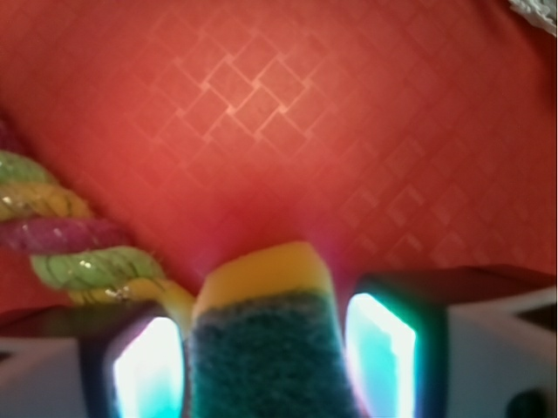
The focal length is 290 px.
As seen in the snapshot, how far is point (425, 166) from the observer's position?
0.072 metres

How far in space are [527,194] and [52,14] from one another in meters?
0.133

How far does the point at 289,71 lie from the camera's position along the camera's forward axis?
6.7 cm

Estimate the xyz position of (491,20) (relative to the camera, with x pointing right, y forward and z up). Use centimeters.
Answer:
(6.1, 6.8, 5.2)

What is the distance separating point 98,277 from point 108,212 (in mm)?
16

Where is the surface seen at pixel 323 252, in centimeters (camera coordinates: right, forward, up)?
(1.5, 7.3, -1.0)

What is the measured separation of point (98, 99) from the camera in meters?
0.064

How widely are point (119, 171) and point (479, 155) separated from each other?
0.298 ft

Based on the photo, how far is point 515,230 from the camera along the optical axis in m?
0.075

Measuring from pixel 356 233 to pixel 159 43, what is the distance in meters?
0.066

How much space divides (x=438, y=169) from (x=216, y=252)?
0.198 feet

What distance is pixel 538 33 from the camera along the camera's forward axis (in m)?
0.066

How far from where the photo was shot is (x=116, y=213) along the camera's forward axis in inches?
2.66

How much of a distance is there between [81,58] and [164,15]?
0.86 inches

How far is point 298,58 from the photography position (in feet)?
0.220

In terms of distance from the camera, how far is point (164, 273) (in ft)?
0.225

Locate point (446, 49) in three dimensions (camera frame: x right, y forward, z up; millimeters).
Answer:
(47, 69, 42)

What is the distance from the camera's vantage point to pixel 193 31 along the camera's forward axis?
2.54 inches
